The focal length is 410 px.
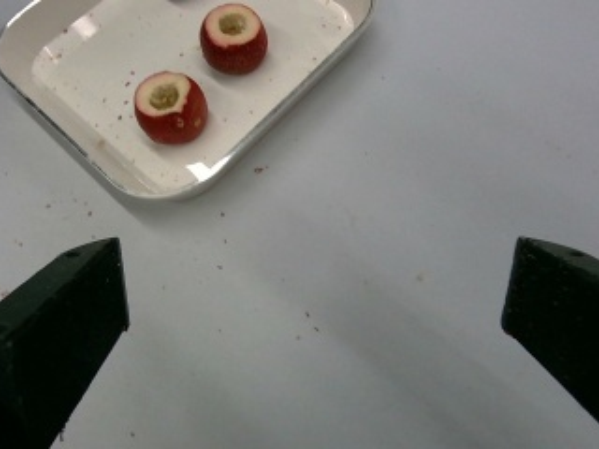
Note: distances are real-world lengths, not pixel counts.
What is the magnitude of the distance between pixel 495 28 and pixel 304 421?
19.2 centimetres

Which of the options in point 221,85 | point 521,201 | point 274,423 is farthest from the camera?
point 221,85

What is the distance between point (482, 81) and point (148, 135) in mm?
149

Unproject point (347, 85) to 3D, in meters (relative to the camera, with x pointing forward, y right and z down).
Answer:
(0.190, 0.022, -0.065)

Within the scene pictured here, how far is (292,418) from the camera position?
0.454 ft

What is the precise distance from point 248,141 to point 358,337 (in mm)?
86

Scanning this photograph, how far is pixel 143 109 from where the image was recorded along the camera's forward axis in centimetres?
16.4

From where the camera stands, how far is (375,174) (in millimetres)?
171

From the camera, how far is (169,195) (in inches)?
6.03

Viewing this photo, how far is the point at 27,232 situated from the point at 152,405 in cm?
9.7

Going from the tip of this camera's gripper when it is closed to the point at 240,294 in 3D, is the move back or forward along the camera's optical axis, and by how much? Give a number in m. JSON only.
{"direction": "forward", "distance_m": 0.043}

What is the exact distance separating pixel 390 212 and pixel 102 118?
0.141 meters

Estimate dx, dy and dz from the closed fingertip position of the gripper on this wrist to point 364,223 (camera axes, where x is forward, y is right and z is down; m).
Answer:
(0.051, 0.023, -0.009)

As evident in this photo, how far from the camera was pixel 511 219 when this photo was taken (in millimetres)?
160

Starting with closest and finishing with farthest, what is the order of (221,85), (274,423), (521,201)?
(274,423) < (521,201) < (221,85)

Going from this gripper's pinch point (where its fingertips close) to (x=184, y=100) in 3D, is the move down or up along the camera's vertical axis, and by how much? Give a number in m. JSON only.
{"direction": "up", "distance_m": 0.060}

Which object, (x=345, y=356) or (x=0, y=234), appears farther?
(x=0, y=234)

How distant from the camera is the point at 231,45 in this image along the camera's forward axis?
0.573 ft

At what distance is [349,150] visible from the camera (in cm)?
17.7

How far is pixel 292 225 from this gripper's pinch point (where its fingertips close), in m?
0.054

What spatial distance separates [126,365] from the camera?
14.8 cm

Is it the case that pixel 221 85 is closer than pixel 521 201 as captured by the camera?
No

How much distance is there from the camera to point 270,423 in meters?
0.138

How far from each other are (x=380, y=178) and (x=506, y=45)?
9.1 cm

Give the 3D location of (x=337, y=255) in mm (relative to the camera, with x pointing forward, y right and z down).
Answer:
(160, 15, 12)

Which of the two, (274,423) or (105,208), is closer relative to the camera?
(274,423)

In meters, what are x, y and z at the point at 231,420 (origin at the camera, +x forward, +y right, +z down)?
(0.139, -0.024, 0.068)
